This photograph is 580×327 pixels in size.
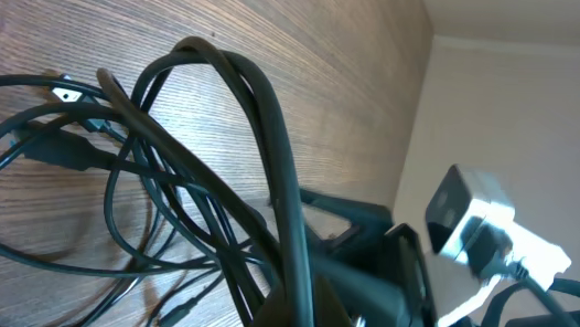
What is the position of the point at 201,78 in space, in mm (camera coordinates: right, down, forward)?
(-63, -60, 256)

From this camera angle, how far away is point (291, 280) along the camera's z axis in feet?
0.220

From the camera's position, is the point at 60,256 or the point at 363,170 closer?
the point at 60,256

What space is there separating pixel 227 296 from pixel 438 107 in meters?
0.754

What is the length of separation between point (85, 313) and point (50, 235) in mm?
60

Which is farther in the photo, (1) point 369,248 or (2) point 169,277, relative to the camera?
(2) point 169,277

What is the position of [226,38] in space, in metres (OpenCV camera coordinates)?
(-0.047, -0.093, 0.268)

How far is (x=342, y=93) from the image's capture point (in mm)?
477

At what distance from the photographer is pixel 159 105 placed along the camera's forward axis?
231mm

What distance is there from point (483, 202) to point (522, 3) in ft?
2.254

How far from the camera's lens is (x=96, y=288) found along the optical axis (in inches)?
8.81

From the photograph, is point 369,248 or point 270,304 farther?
point 369,248

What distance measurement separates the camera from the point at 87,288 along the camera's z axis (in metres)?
0.218

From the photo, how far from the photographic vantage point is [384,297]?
0.557 ft

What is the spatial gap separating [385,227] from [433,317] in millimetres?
61

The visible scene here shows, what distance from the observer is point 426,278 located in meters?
0.192

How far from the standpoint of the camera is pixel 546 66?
79.5 centimetres
